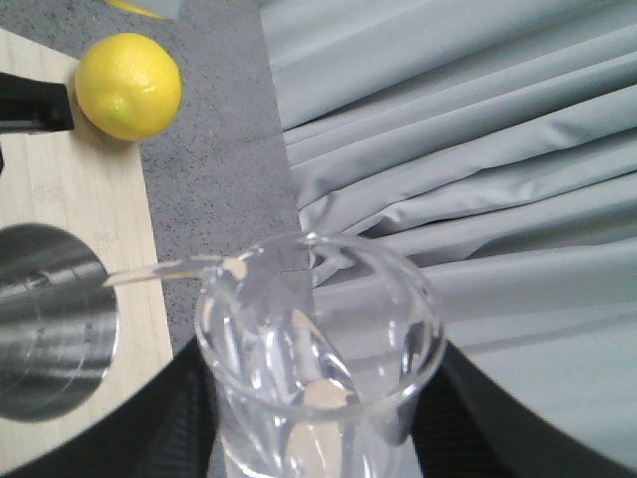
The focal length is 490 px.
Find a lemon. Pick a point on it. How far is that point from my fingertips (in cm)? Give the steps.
Where the fingertips would meet: pixel (324, 360), depth: about 11.7 cm
Lemon: pixel (126, 77), depth: about 30.0 cm
Forward = object depth - fingertip depth = 30.0 - 11.7 = 18.3 cm
Right of the fingertips: about -12.0 cm
Down from the fingertips: about -12.4 cm
Total distance = sqrt(forward^2 + right^2 + down^2) = sqrt(18.3^2 + (-12.0)^2 + (-12.4)^2) = 25.2 cm
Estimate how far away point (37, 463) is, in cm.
6.5
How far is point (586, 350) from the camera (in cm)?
60.3
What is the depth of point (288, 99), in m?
0.71
